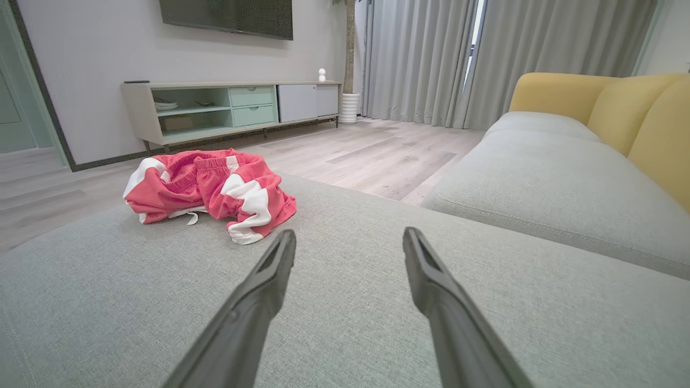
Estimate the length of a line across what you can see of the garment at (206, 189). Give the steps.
Physical size ≈ 24.4 cm
Opposite edges: (132, 174), (296, 209)
Size in pixels = √((296 - 132)² + (209 - 174)²) = 168 px
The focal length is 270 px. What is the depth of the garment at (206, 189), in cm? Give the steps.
Depth = focal length × physical size / size in pixels = 270 × 24.4 / 168 = 39.2 cm
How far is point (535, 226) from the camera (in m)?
0.503
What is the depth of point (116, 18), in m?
1.553
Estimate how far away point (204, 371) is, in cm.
5.8
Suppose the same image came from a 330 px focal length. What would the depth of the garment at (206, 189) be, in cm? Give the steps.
Depth = focal length × physical size / size in pixels = 330 × 24.4 / 168 = 47.9 cm
